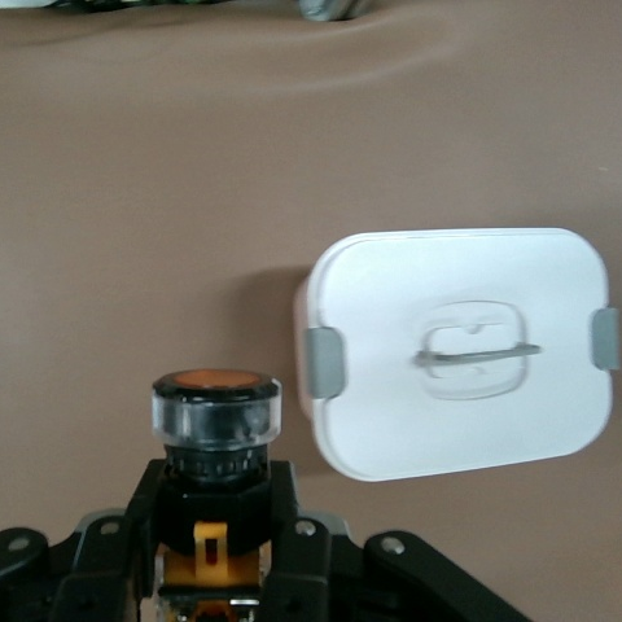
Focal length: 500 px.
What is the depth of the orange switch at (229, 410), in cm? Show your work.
Actual size ≈ 3.4 cm
Edges: (152, 410), (280, 410)
Size in pixels = 280 - 152 = 128 px
Distance from the camera = focal length * actual size / size in pixels = 500 * 3.4 / 128 = 13.3 cm
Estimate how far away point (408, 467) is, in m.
0.478
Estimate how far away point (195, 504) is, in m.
0.126
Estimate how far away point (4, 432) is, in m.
0.555
